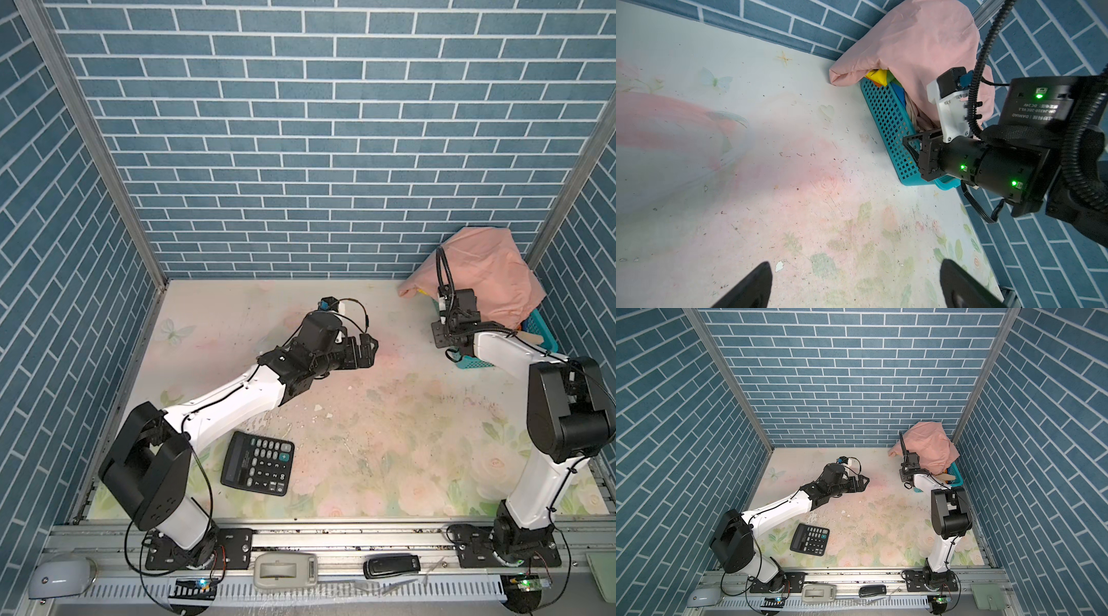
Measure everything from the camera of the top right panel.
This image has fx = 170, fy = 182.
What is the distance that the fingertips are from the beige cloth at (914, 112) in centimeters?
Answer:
32.1 cm
